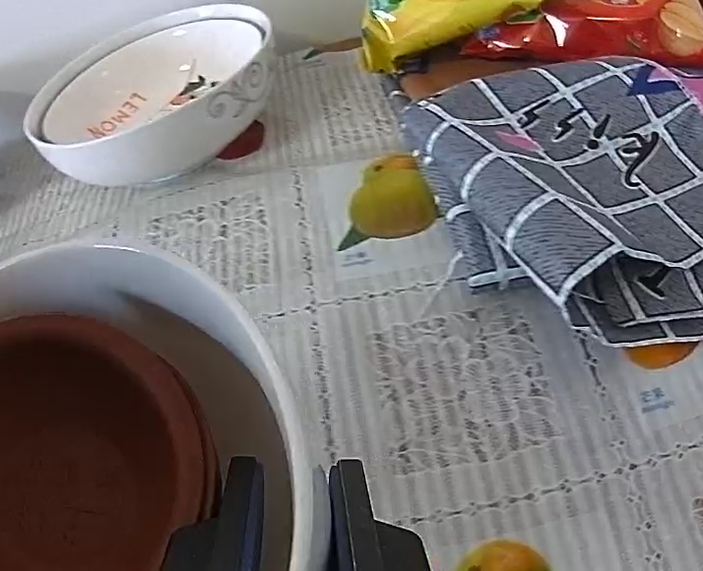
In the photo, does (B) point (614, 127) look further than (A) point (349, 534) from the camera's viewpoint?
Yes

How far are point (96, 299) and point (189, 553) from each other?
2.71 inches

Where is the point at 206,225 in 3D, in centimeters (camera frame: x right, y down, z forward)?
(-9.1, -3.8, 37.6)

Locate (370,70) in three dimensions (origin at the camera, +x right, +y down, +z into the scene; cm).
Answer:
(1.6, -15.9, 42.9)

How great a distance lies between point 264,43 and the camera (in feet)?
1.261

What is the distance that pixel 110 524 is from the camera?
11.4 cm

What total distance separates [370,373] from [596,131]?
18.5 cm

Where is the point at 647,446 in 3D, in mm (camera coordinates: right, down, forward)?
(130, 67, 236)

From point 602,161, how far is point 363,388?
17.9 cm

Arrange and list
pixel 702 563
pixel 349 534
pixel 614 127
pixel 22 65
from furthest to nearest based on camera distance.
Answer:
pixel 22 65, pixel 614 127, pixel 702 563, pixel 349 534

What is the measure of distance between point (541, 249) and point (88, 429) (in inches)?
7.26

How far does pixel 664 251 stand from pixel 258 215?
9.29 inches

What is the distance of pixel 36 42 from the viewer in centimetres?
48.0

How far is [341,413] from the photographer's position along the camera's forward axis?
0.898 feet

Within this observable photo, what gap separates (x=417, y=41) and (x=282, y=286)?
212mm

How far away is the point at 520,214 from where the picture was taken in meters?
0.255

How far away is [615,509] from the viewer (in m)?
0.221

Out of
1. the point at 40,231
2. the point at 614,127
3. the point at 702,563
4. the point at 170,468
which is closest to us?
the point at 170,468

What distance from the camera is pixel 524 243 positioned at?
0.814 ft

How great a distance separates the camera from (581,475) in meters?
0.234

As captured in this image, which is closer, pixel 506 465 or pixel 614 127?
pixel 506 465

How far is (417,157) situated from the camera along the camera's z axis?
0.365m

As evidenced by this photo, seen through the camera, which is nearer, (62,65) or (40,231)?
(40,231)
